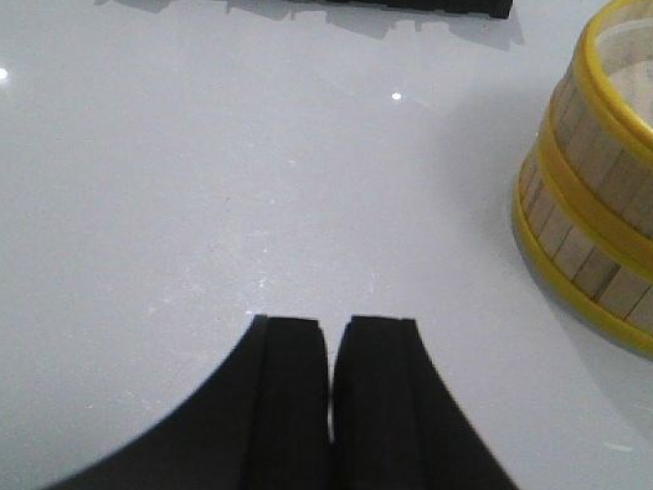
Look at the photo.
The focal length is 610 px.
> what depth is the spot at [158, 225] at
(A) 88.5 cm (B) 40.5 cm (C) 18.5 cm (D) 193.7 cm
(B) 40.5 cm
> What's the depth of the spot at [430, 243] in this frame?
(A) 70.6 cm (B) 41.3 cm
(B) 41.3 cm
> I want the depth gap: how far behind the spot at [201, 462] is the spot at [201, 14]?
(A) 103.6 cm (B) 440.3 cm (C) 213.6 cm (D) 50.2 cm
(D) 50.2 cm
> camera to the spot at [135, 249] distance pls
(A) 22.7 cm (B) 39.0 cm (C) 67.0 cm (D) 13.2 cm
(B) 39.0 cm
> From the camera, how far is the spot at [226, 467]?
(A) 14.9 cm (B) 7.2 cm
(B) 7.2 cm
